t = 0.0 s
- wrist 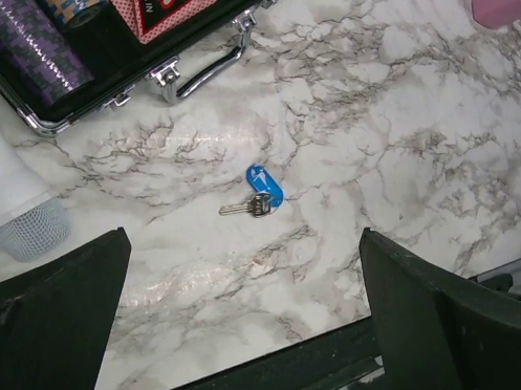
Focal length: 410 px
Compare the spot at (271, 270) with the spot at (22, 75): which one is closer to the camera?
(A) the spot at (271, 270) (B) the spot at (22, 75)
(B) the spot at (22, 75)
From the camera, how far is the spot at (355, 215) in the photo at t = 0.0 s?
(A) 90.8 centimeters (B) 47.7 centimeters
(B) 47.7 centimeters
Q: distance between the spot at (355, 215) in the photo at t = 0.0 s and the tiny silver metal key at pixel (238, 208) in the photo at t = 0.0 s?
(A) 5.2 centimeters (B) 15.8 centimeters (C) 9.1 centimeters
(B) 15.8 centimeters
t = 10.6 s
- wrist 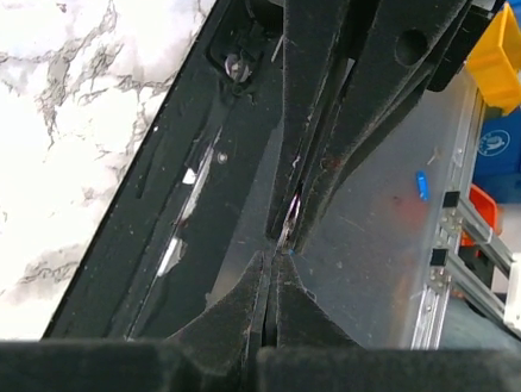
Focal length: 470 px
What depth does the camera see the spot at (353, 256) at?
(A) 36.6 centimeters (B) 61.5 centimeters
(B) 61.5 centimeters
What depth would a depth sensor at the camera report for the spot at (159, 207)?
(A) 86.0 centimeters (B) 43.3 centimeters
(B) 43.3 centimeters
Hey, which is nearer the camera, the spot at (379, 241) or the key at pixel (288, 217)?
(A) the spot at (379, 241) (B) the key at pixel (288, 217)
(B) the key at pixel (288, 217)
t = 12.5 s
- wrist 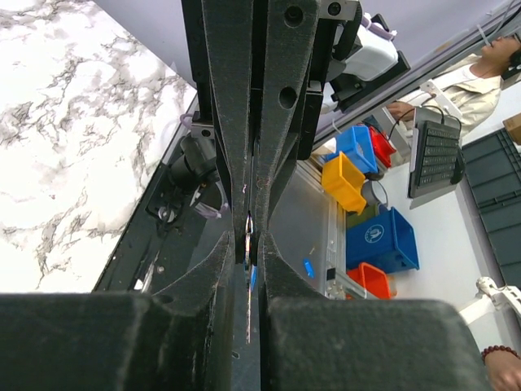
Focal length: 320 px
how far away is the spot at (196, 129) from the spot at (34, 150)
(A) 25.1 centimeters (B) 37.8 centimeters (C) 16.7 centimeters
(B) 37.8 centimeters
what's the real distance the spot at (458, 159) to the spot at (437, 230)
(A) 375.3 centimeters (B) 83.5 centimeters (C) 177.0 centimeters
(C) 177.0 centimeters
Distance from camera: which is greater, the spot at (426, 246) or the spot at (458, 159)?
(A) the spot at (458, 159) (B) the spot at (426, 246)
(B) the spot at (426, 246)
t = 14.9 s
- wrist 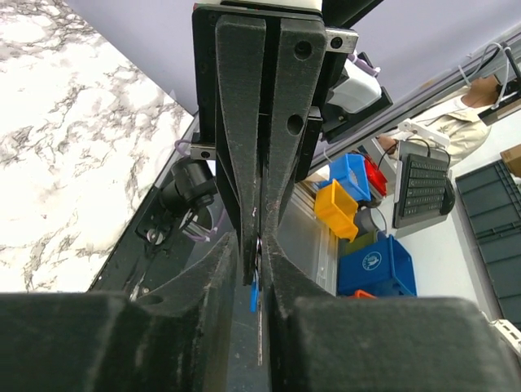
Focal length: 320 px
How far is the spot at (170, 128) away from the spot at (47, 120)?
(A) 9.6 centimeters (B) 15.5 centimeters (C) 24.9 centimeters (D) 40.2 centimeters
(C) 24.9 centimeters
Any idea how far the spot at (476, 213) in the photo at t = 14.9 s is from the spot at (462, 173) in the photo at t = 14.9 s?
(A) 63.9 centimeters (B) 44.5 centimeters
(B) 44.5 centimeters
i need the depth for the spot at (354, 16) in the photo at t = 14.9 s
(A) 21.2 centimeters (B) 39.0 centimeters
(A) 21.2 centimeters
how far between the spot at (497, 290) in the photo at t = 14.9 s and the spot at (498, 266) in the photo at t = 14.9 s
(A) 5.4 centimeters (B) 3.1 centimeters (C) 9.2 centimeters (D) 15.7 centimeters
(D) 15.7 centimeters
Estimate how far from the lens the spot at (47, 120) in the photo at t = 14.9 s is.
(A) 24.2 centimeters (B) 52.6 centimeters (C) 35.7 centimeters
(B) 52.6 centimeters
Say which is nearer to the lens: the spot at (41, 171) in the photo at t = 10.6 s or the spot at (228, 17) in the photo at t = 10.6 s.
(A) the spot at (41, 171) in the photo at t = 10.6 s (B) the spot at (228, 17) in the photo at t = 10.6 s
(A) the spot at (41, 171) in the photo at t = 10.6 s
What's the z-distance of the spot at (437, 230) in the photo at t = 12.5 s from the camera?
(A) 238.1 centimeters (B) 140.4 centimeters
(A) 238.1 centimeters
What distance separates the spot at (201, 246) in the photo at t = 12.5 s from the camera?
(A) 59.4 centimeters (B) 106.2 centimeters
(A) 59.4 centimeters
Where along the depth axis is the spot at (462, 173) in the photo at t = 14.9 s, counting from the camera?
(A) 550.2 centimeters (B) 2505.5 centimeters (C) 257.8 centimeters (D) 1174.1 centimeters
(C) 257.8 centimeters
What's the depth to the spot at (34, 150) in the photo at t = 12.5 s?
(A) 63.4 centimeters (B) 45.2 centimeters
(B) 45.2 centimeters
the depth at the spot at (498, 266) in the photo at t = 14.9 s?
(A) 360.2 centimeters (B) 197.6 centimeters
(B) 197.6 centimeters
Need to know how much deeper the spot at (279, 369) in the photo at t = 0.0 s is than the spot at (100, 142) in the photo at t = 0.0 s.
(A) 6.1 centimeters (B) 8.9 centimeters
(B) 8.9 centimeters
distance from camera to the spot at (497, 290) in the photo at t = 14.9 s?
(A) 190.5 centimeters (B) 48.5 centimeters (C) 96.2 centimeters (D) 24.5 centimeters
(A) 190.5 centimeters
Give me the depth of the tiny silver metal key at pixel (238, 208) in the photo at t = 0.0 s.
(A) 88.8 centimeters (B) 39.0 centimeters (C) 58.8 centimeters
(B) 39.0 centimeters
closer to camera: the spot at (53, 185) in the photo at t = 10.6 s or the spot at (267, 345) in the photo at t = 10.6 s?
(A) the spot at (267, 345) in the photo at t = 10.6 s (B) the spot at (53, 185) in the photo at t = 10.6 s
(A) the spot at (267, 345) in the photo at t = 10.6 s
